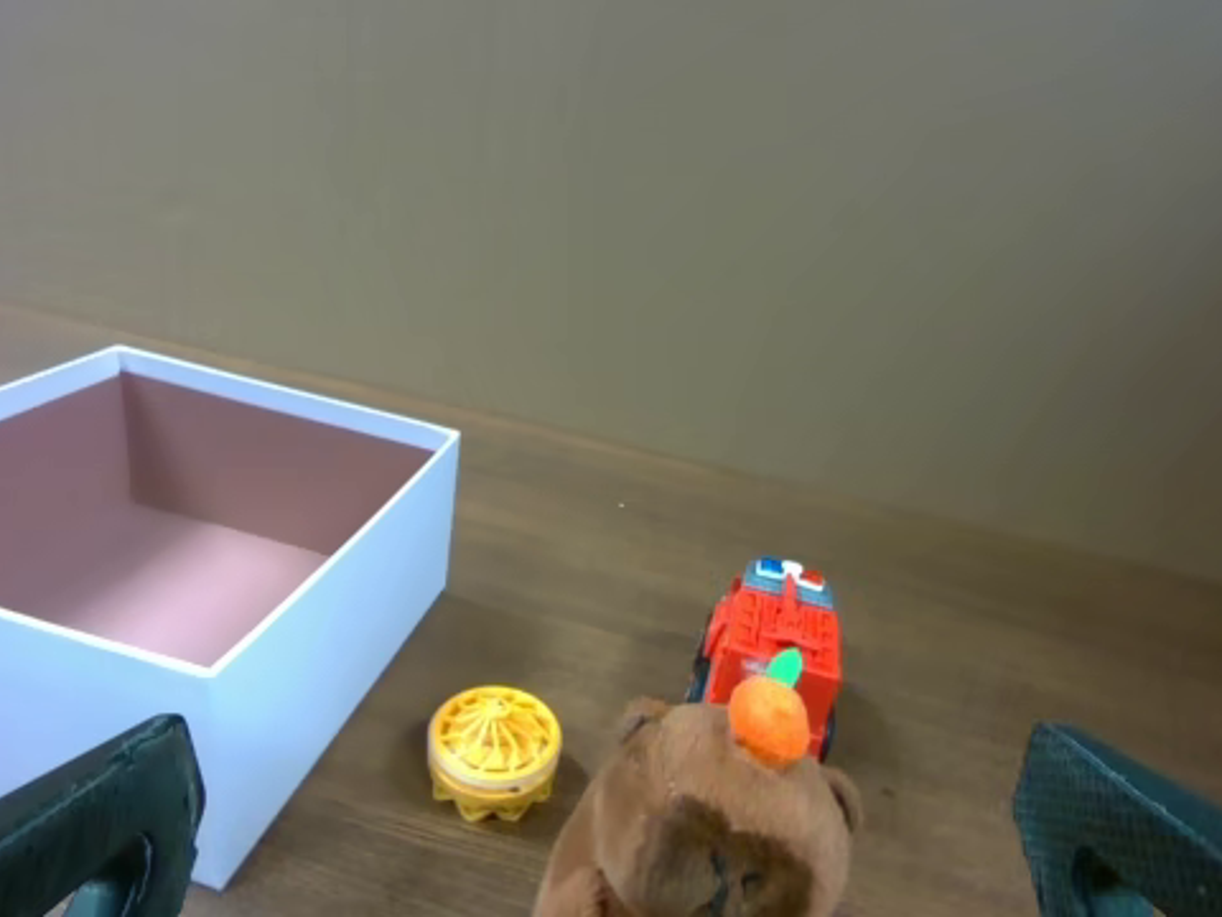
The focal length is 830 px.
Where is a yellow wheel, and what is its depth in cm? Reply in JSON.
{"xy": [497, 729], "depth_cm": 32.2}
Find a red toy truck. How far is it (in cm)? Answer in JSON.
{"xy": [772, 615], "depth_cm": 34.6}
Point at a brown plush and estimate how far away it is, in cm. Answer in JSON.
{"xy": [706, 831], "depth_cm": 18.5}
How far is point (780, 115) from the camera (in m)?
0.527
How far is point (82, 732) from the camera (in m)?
0.243
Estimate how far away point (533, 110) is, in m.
0.555
